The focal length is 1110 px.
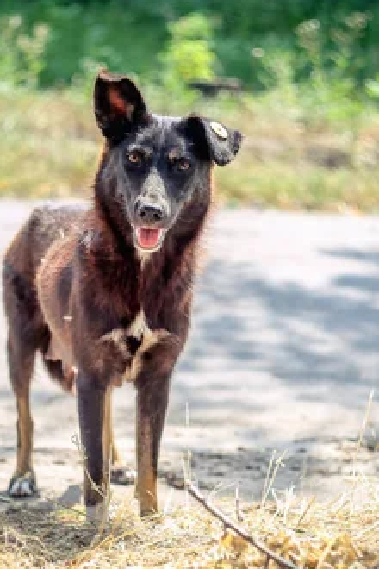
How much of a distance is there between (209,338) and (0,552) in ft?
10.6

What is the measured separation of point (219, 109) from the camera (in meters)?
12.0

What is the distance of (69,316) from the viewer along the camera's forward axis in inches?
170

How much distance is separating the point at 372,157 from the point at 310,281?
358 cm

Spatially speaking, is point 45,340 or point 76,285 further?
point 45,340

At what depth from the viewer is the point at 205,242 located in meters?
4.44

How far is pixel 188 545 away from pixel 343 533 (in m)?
0.49

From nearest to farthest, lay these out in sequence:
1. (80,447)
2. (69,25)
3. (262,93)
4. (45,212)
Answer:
(80,447) → (45,212) → (262,93) → (69,25)

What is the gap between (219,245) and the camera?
332 inches

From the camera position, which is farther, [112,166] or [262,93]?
[262,93]

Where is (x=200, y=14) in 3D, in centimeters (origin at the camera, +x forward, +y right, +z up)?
(1588, 15, 379)

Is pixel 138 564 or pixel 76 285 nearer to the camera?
pixel 138 564

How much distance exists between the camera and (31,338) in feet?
16.5

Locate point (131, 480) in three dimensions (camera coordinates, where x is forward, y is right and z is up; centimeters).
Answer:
(499, -26, -88)

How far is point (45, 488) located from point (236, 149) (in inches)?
65.8

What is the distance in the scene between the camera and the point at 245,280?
7658 mm

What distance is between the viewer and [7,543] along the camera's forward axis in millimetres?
3524

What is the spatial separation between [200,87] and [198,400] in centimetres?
728

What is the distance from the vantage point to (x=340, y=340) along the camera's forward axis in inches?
258

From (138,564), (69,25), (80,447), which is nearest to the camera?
(138,564)

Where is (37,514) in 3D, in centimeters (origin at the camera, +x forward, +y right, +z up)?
(413, -57, -86)

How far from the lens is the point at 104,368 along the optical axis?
13.6 ft

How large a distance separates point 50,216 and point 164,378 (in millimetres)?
1105
